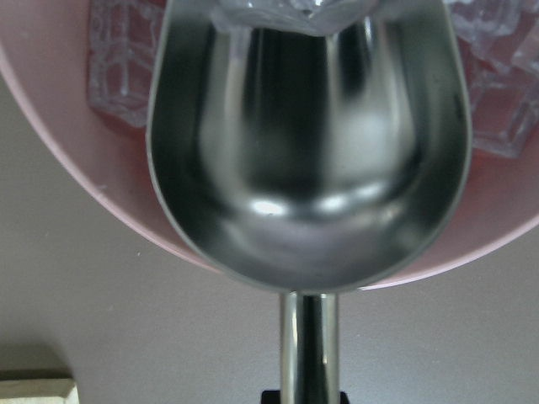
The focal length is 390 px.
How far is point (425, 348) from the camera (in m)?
0.258
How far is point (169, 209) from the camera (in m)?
0.117
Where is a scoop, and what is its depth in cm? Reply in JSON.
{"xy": [309, 156], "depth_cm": 13.4}
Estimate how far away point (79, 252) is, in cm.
22.0
